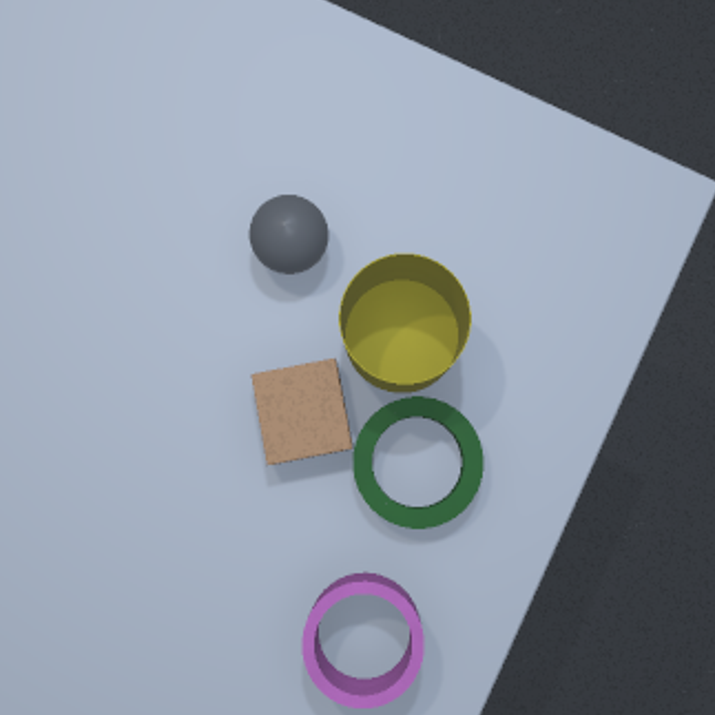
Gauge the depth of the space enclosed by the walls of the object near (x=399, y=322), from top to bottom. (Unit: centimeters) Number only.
8.9

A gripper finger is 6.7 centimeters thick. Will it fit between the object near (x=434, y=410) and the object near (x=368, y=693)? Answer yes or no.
No

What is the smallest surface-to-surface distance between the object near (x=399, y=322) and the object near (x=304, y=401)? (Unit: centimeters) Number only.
1.1

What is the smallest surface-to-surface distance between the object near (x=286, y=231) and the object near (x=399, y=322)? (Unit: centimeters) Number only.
4.2

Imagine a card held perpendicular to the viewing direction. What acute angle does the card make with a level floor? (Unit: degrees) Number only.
7

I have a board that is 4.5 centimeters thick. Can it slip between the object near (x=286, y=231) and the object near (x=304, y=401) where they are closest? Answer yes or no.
Yes

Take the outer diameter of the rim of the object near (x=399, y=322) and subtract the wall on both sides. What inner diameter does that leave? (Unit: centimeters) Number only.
9.9

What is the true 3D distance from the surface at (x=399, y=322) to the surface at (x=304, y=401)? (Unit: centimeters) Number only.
11.0

